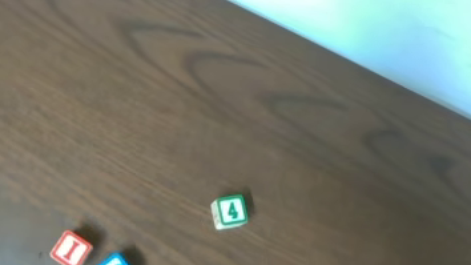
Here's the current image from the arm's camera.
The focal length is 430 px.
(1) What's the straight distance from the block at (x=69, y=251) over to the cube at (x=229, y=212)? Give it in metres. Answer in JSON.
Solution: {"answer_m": 0.167}
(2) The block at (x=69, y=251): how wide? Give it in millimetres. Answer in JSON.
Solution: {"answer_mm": 33}
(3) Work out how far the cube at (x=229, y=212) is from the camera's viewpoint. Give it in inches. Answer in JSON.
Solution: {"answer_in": 17.9}
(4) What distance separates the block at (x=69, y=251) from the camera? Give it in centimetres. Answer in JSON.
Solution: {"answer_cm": 42.6}
